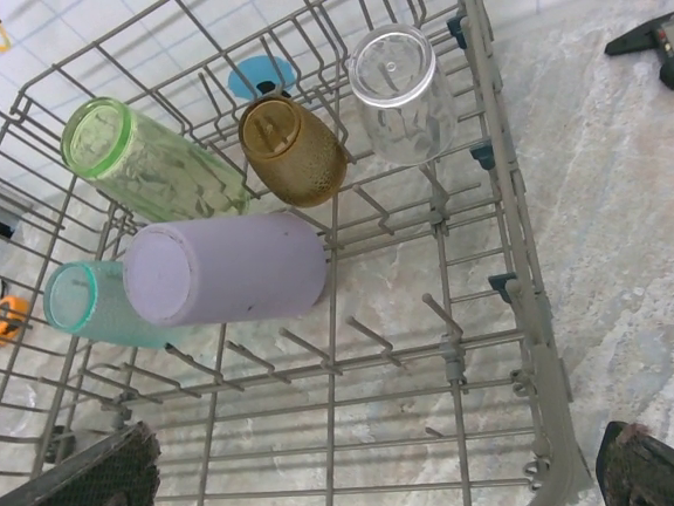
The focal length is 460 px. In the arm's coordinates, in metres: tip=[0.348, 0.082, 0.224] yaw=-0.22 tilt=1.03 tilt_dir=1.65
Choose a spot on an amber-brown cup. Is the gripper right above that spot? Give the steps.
Amber-brown cup: pixel (293, 151)
Spot straight below the gripper: (538, 503)
Offset right in the image ≈ -0.114 m
Offset up in the image ≈ 0.224 m
Image right, in the arm's axes = (cos(yaw), sin(yaw)) = (cos(-0.22), sin(-0.22)) = (0.976, -0.218)
Image up, in the arm's axes = (-sin(yaw), cos(yaw)) = (0.218, 0.976)
Move = offset right × image right + offset up × image up = -0.114 × (0.976, -0.218) + 0.224 × (0.218, 0.976) = (-0.062, 0.243) m
New position = tip + move = (0.348, 0.082) + (-0.062, 0.243) = (0.286, 0.325) m
Length of the move = √((-0.062)² + 0.243²) = 0.251 m
Lined up (within 0.02 m)? 0.251 ≥ 0.02, so no
